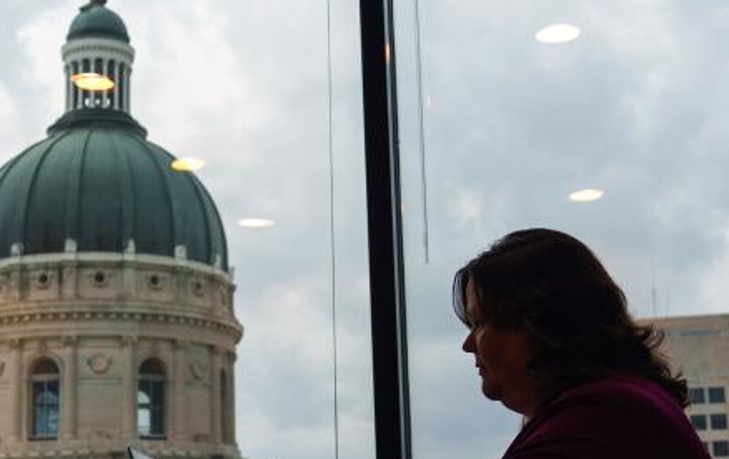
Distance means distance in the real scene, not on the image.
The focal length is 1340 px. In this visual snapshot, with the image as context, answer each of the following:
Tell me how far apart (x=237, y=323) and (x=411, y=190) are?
70 centimetres

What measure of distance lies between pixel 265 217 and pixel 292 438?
66cm

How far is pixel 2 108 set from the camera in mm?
4229

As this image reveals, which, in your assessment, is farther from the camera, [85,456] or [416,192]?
[85,456]

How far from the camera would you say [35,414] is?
591 cm

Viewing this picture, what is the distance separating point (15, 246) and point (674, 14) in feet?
8.00

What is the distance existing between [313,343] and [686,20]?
51.4 inches

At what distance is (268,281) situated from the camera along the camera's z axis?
3.92m

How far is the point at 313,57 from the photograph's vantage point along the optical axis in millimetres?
3911

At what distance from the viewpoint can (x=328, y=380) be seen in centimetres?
371

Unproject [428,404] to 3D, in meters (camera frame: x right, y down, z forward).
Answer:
(0.17, 0.46, 3.56)

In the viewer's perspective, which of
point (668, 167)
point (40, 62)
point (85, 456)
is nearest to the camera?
point (668, 167)

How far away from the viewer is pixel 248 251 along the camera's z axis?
3967mm

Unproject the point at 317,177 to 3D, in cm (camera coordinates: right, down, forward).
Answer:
(-14, -15, 383)

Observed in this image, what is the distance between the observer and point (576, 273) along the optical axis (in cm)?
195

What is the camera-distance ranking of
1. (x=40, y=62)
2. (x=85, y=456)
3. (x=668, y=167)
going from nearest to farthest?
(x=668, y=167)
(x=40, y=62)
(x=85, y=456)

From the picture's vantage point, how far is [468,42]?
377cm

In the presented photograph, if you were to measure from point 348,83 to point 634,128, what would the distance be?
2.55 feet

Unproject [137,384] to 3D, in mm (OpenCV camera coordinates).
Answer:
(-919, 629, 5377)

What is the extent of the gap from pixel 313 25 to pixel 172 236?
96 centimetres

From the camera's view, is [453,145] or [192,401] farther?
[192,401]

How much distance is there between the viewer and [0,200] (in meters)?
4.51

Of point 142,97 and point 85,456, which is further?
point 85,456
